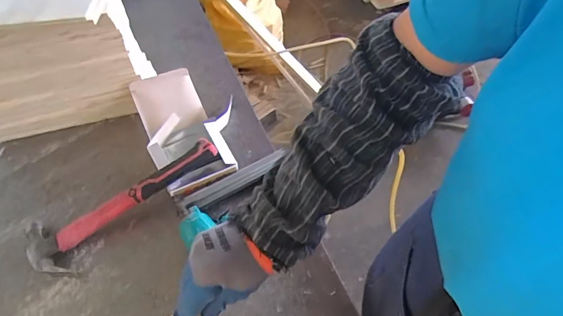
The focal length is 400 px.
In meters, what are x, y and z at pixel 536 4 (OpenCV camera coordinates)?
(0.163, -0.098, 0.258)

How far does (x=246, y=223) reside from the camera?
1.401 ft

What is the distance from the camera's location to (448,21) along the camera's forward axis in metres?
0.323

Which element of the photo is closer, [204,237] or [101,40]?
[204,237]

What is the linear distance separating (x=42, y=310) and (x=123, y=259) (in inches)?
5.05

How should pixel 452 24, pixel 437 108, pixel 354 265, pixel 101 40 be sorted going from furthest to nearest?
pixel 354 265, pixel 101 40, pixel 437 108, pixel 452 24

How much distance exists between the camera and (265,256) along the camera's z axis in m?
0.412

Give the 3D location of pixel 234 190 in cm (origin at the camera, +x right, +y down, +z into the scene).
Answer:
(-8.0, 5.5, 68.2)

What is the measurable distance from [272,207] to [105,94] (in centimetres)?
53.7

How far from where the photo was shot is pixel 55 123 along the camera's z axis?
817mm

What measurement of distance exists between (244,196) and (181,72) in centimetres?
30.3

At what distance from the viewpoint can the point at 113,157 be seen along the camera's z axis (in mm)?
768

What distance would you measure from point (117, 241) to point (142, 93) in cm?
29.6

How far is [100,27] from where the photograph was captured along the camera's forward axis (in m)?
0.686

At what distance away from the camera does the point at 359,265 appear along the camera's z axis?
1.360 m

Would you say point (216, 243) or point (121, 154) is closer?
point (216, 243)

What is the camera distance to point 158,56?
3.046 feet

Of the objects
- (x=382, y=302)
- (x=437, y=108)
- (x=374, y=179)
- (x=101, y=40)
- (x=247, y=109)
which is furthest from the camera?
(x=247, y=109)

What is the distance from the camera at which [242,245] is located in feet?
1.358

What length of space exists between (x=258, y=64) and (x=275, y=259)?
64.41 inches

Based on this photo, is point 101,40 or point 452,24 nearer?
point 452,24

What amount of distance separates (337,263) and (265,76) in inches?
40.37

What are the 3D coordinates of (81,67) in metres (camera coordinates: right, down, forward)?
(-0.367, -0.167, 0.739)
